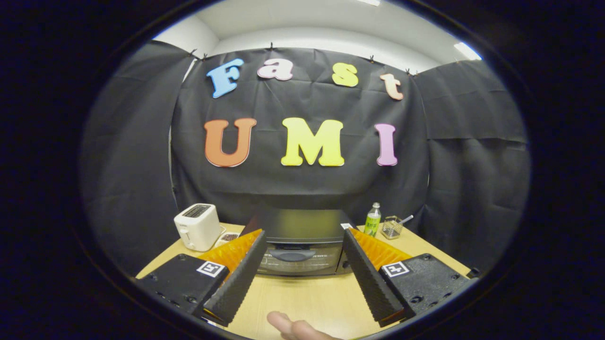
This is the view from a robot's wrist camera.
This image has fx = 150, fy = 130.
- How far back from the lens is the point at (x=343, y=97)? (Unit: centimetres) No need to be exact.
= 86
- distance from camera to the white toaster seen at (x=197, y=225)? (Unit: centimetres) No need to be exact.
= 42
- How far from the camera would you say the curved handle seen at (x=293, y=255) is? (Unit: centimetres) No need to be exact.
= 31
- Depth to the green-labelled bottle seen at (x=373, y=220), please. (Unit: centimetres) No need to be exact.
= 57
